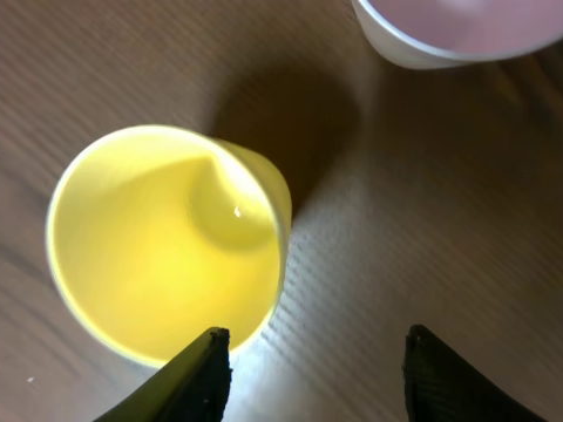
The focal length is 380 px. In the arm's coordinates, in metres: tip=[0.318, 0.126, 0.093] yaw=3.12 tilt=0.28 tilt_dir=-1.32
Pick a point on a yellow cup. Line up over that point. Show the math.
Yellow cup: pixel (170, 212)
Going straight down, the gripper lands at: (321, 240)
Offset right in the picture ≈ -0.067 m
Offset up in the picture ≈ 0.018 m
Picture right, in the arm's axes = (cos(yaw), sin(yaw)) = (cos(3.12), sin(3.12)) = (-1.000, 0.022)
Picture up, in the arm's axes = (-sin(yaw), cos(yaw)) = (-0.022, -1.000)
Move = offset right × picture right + offset up × picture up = -0.067 × (-1.000, 0.022) + 0.018 × (-0.022, -1.000) = (0.067, -0.019) m
Target = tip + move = (0.318, 0.126) + (0.067, -0.019) = (0.385, 0.107) m
Distance to move = √(0.067² + (-0.019)²) = 0.070 m
Lined up to begin with (within 0.02 m)? 0.070 ≥ 0.02, so no
